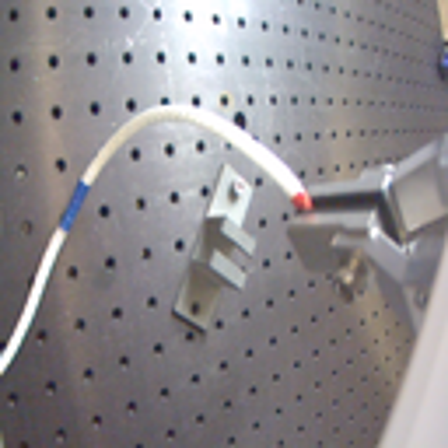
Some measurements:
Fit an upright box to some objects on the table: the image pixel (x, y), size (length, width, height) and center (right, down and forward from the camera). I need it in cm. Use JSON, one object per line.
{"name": "metal clip bracket", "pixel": [211, 267], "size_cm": [8.8, 3.1, 2.9], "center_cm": [0.0, 1.3, 25.1]}

